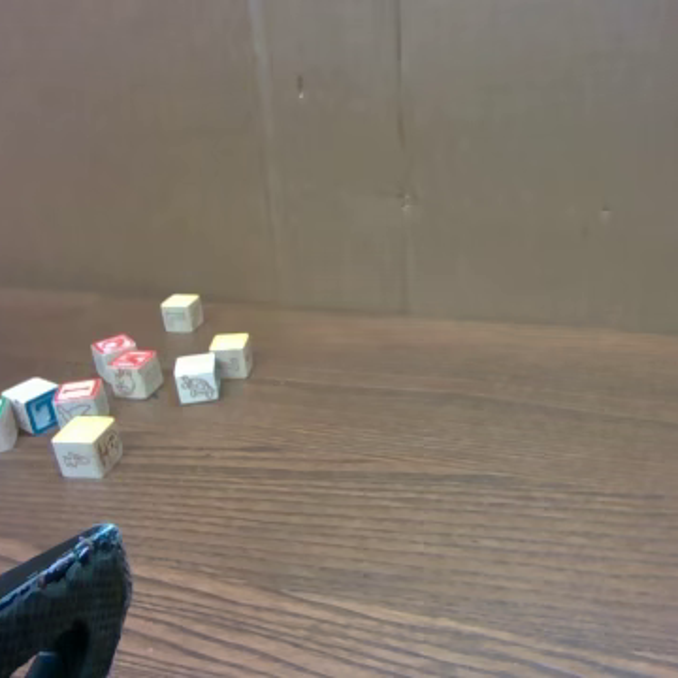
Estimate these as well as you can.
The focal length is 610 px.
How much reach is still needed along the approach axis to get level with the pale block at (87, 443)?
Approximately 26.1 centimeters.

For the next grasp on the pale block at (87, 443), shift left or shift right?
Pretty sure it's left.

